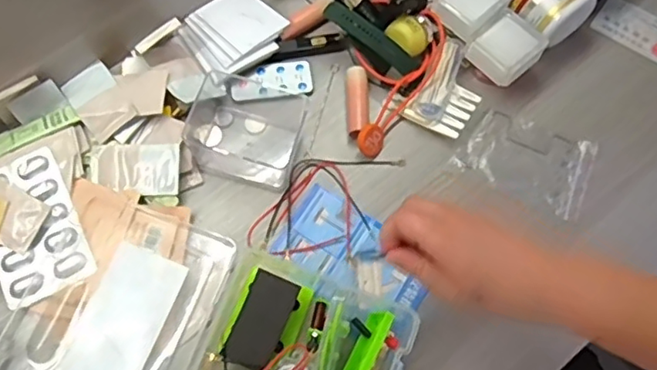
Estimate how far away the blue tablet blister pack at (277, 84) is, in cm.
61.9
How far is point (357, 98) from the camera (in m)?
0.593
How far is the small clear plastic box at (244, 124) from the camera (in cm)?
59.5
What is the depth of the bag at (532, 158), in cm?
58.6
